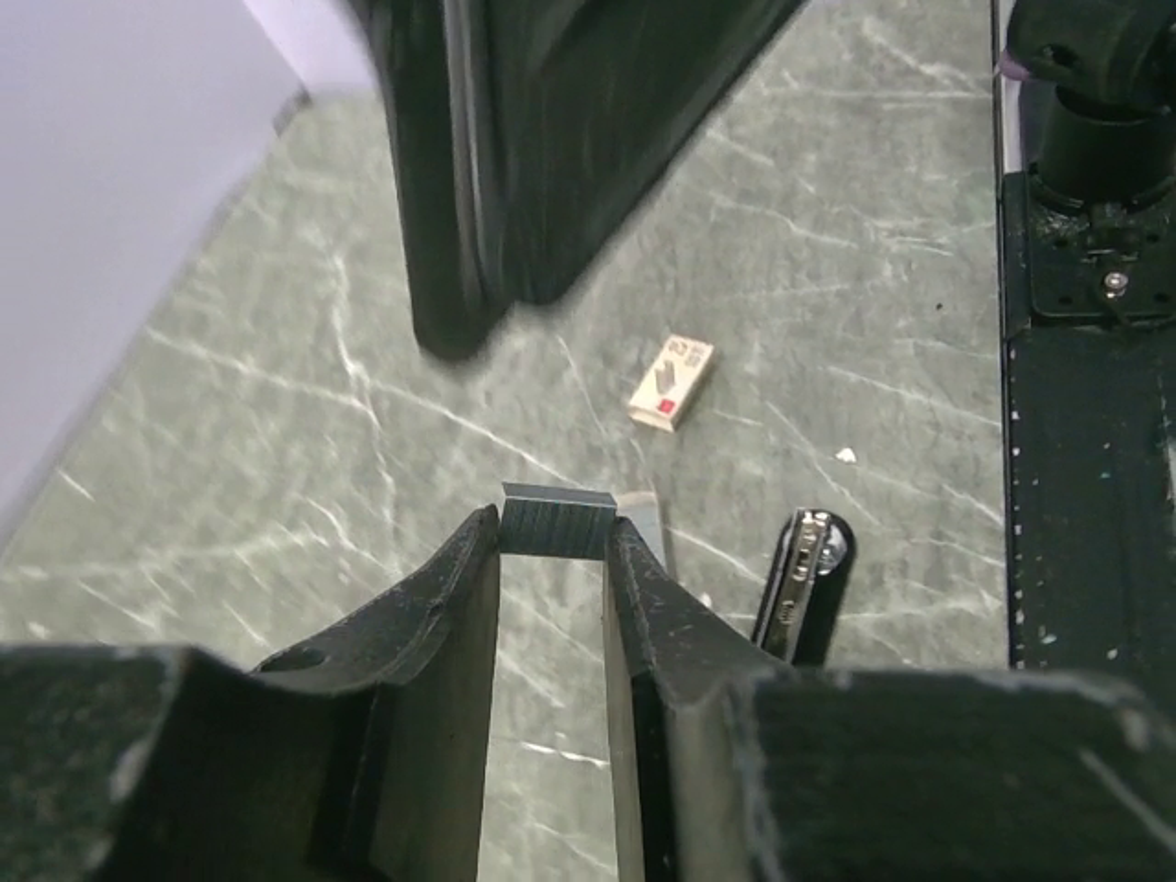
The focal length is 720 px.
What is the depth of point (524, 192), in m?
0.095
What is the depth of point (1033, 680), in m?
0.034
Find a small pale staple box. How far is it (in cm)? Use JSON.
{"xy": [667, 390], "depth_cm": 41.7}
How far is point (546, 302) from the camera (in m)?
0.097
